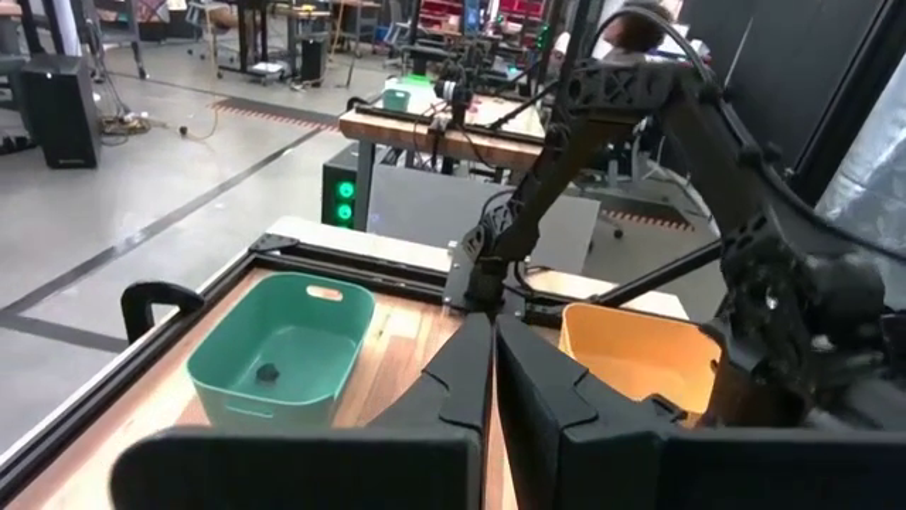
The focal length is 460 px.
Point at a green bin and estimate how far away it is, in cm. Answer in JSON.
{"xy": [283, 347], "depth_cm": 57.3}
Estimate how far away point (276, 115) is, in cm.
472.3
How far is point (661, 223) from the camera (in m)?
3.454
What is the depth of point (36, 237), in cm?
225.7
